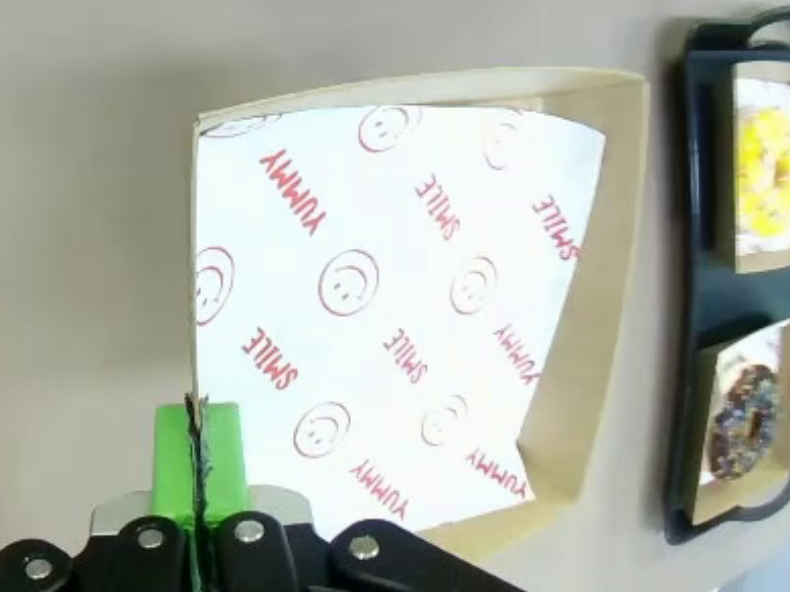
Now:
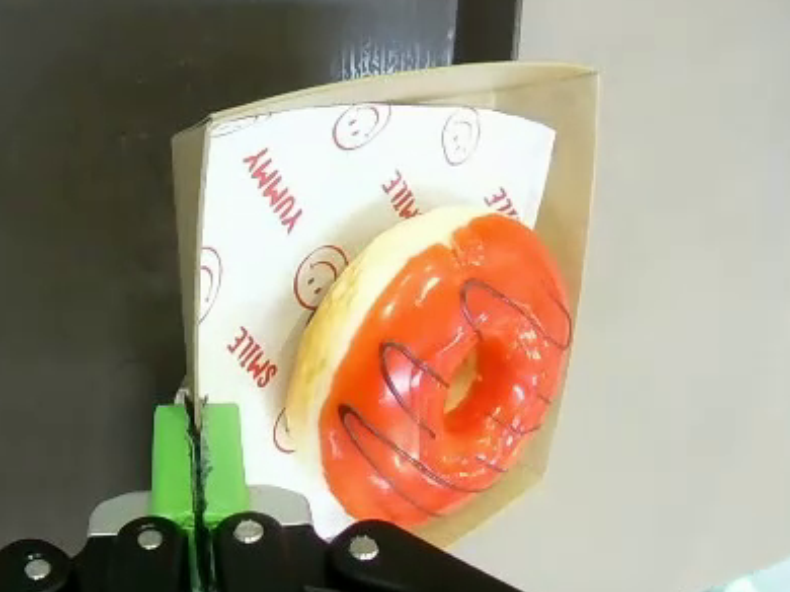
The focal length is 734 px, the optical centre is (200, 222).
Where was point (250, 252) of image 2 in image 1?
moved
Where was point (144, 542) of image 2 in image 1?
on the gripper
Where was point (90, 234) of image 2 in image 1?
out of view
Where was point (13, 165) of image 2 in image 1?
out of view
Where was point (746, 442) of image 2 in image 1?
hidden
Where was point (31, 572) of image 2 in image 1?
on the gripper
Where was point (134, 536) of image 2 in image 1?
on the gripper
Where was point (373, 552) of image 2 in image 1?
on the gripper
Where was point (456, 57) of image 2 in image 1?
out of view
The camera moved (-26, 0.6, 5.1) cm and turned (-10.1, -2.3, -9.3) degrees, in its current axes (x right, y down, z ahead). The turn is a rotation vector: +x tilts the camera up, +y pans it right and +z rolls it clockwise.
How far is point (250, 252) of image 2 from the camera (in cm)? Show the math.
In image 1: it moved, so can't triangulate
Estimated depth ≈ 14.8 cm
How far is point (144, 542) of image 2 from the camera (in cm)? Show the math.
In image 1: it moves with the camera, so can't triangulate
Estimated depth ≈ 10.3 cm
